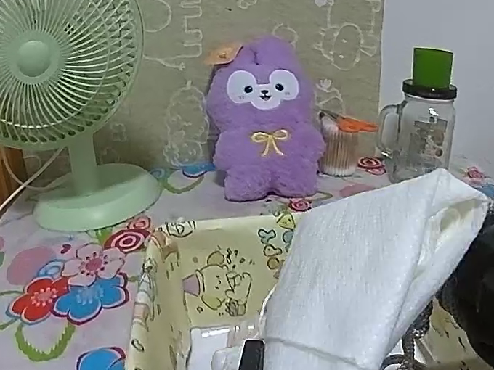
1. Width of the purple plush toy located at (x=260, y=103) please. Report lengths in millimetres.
About 125 millimetres.
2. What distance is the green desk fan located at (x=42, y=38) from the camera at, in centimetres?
About 33.6 centimetres.
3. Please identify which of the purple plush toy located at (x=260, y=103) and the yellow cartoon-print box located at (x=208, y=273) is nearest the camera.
The yellow cartoon-print box.
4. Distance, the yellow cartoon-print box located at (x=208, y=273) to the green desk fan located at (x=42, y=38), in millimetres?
About 274 millimetres.
